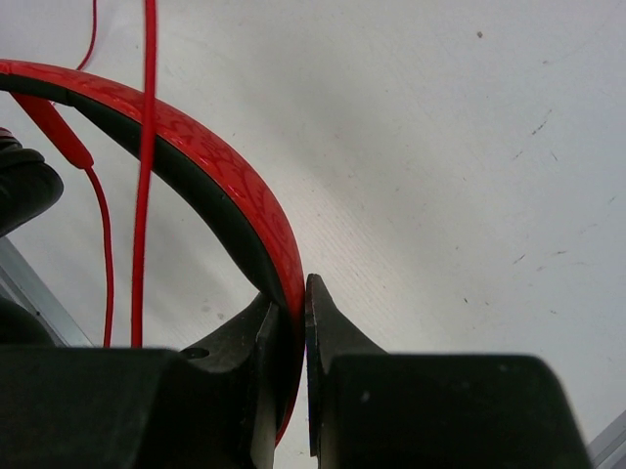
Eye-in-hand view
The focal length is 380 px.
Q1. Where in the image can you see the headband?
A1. (196, 166)

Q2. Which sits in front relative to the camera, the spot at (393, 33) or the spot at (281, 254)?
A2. the spot at (281, 254)

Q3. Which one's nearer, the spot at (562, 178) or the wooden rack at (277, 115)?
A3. can't see any wooden rack

